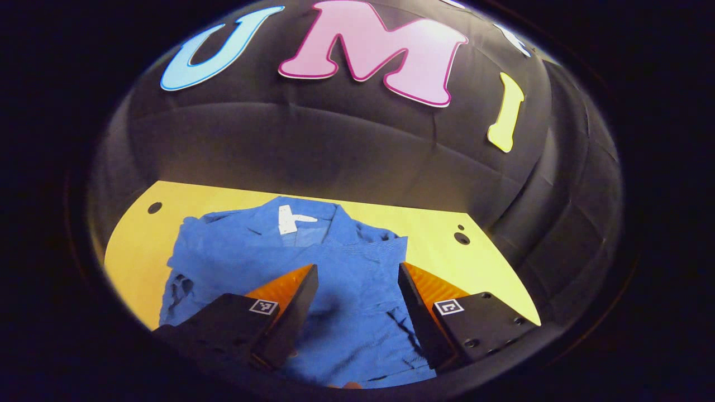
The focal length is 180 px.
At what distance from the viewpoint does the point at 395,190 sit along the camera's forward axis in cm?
45.1

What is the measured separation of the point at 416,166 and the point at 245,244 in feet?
1.35

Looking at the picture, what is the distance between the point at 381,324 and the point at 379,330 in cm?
1.0

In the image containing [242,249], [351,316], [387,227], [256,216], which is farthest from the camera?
[387,227]

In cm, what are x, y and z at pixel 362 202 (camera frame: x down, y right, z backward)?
(-0.8, 1.6, -47.0)

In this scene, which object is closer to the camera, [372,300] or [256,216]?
[372,300]

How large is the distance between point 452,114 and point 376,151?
21.2cm

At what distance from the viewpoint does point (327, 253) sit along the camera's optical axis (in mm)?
286

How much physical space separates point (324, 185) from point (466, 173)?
0.39 meters

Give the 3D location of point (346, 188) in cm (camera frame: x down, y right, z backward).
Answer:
(-4.6, -2.6, -43.6)

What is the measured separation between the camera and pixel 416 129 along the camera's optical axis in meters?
0.34

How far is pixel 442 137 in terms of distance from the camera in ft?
1.17

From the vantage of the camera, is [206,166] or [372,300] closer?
[372,300]

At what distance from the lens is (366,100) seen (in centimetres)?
29.5

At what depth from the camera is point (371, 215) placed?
1.438 ft

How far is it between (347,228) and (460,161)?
35.0 centimetres

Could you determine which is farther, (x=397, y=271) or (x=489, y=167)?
(x=489, y=167)

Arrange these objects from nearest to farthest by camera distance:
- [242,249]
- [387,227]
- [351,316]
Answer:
[351,316]
[242,249]
[387,227]

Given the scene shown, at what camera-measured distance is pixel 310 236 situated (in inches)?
13.11

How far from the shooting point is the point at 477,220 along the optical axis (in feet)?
1.93

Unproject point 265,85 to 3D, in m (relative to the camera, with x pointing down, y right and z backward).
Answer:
(-0.267, -0.179, -0.240)

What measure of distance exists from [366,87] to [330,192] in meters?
0.29

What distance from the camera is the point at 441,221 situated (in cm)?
48.7
